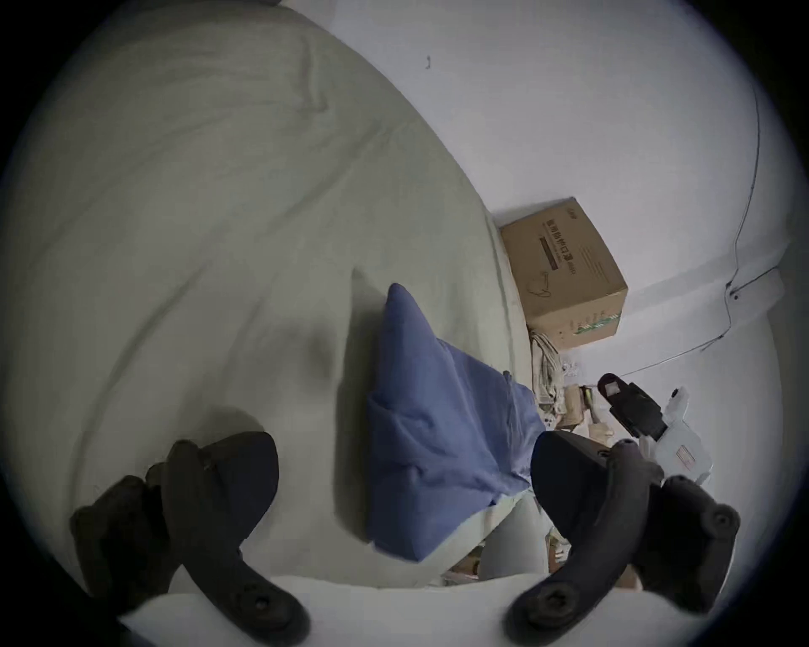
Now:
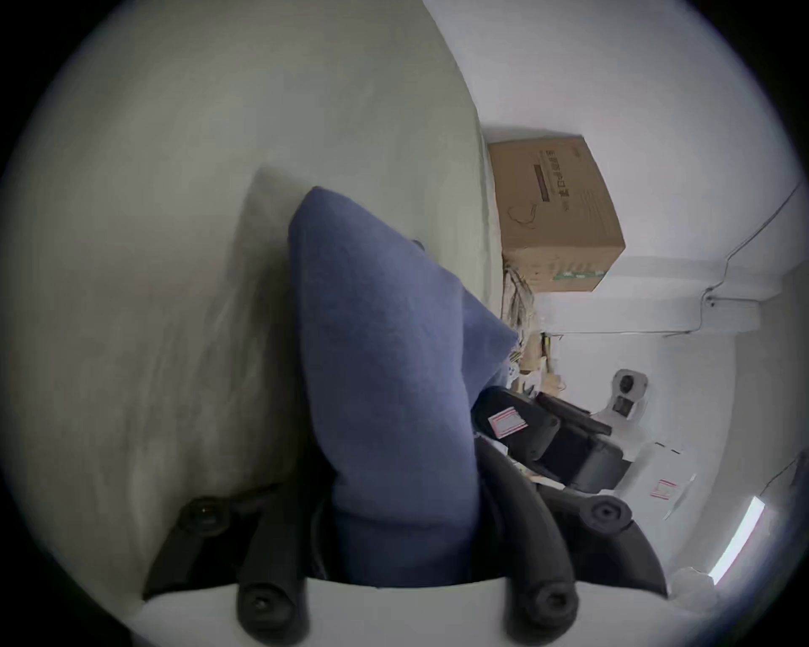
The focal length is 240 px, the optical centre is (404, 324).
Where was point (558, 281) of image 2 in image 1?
[580, 335]
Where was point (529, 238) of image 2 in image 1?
[546, 305]
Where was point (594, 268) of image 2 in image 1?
[608, 314]
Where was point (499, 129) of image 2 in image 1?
[505, 213]
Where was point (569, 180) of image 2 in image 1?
[570, 244]
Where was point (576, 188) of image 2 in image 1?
[577, 250]
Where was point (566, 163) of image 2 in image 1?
[565, 228]
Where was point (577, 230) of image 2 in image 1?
[585, 287]
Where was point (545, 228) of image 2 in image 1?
[558, 294]
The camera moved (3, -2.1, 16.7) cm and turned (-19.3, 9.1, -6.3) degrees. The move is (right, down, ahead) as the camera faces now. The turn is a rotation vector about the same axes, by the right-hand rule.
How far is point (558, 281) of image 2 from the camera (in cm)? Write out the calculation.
Match in image 1: (580, 335)
Lens distortion: too large to triangulate
Estimated depth ≈ 97.3 cm
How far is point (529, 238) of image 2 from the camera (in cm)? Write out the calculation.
Match in image 1: (546, 305)
Lens distortion: too large to triangulate
Estimated depth ≈ 75.5 cm
